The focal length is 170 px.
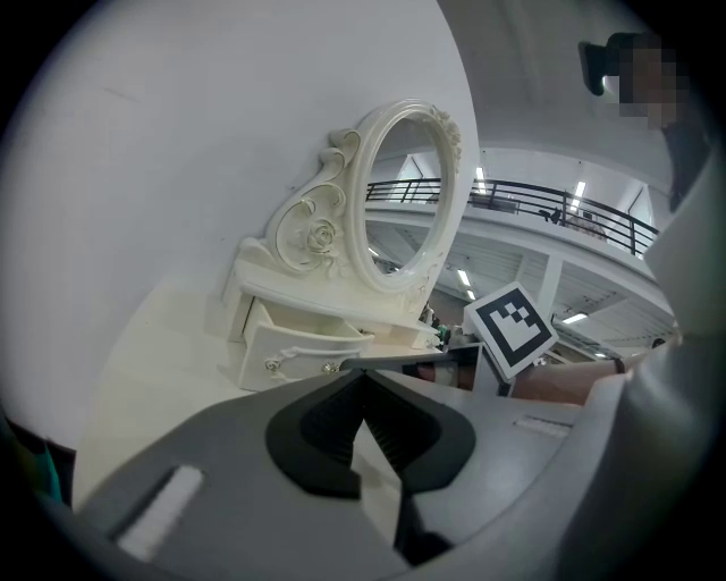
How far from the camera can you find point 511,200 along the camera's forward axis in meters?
2.416

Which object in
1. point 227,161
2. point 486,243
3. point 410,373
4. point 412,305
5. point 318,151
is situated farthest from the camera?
point 486,243

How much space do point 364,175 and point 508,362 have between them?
15.36 inches

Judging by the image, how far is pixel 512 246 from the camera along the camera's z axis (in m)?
2.325

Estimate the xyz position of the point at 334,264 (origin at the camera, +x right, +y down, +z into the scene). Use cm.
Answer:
(-6.4, -5.6, 38.0)

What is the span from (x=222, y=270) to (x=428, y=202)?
159.61 inches

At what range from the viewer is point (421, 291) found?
2.385 feet

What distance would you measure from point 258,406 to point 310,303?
16.2cm

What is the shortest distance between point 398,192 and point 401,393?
466.1 centimetres

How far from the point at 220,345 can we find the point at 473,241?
12.261ft

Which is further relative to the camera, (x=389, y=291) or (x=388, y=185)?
(x=388, y=185)

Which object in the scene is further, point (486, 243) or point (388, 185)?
point (388, 185)

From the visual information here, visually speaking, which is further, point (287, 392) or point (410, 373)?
point (410, 373)

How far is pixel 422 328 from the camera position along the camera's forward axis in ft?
1.897

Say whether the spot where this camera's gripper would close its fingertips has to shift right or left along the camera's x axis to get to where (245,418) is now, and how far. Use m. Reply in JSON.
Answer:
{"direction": "left", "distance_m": 0.052}

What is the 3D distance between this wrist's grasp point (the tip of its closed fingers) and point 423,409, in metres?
0.053

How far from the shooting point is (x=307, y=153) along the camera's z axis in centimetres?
28.1

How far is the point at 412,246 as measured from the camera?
4.461 metres

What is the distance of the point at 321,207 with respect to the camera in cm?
31.1

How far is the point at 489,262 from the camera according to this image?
11.136 feet

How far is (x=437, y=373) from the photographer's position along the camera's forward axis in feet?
0.413

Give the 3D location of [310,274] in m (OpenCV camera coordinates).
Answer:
(-0.109, -0.033, 0.349)

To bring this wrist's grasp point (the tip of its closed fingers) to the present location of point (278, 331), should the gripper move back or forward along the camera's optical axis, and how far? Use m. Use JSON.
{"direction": "forward", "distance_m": 0.030}

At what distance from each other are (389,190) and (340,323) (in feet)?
15.102

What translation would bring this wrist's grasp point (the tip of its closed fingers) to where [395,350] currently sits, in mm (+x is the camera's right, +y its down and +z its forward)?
(100, 146, 428)

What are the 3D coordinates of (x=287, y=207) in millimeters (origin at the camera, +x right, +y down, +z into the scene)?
(-130, -144, 267)

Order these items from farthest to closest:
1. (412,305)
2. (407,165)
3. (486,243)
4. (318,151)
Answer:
(407,165) > (486,243) > (412,305) > (318,151)
